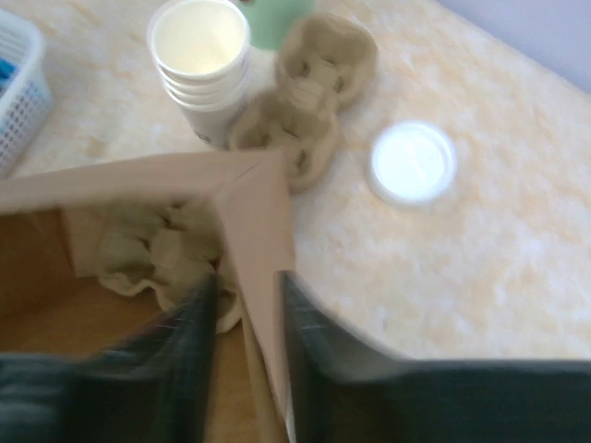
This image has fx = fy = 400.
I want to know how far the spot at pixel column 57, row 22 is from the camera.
The estimated depth of the spot at pixel column 57, row 22 from the camera is 53cm.
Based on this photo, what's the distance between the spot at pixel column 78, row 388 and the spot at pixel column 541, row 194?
Going straight from the spot at pixel column 78, row 388 to the spot at pixel column 541, row 194 covers 56cm.
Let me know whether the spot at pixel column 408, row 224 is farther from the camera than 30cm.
yep
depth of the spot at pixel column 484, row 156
Along the camera's viewing axis, the spot at pixel column 484, row 156 is 51cm out.
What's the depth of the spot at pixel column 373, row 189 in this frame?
Measured from the camera, the spot at pixel column 373, row 189 is 49cm away.
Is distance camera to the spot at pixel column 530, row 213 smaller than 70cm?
yep
